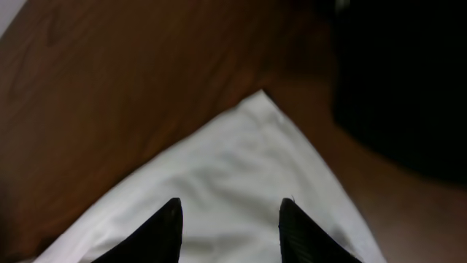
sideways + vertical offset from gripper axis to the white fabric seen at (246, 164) 15mm to the right, 59mm down
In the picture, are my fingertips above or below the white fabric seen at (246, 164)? below
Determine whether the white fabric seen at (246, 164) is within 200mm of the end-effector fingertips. yes
